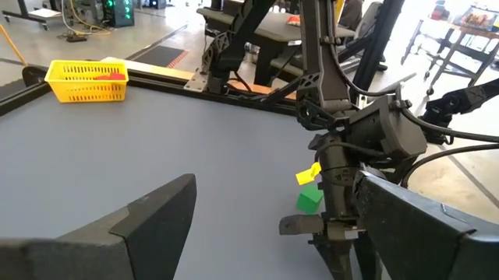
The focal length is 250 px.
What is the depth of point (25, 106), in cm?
50.7
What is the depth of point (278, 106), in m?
0.68
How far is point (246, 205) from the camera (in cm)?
39.2
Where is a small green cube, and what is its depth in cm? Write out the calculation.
Location: (310, 197)
Opposite edges: (300, 194), (319, 202)
Size in pixels = sqrt((319 - 300)^2 + (202 - 194)^2) = 21 px
Actual size: about 3.1 cm
Depth = focal length * actual size / size in pixels = 250 * 3.1 / 21 = 36.9 cm
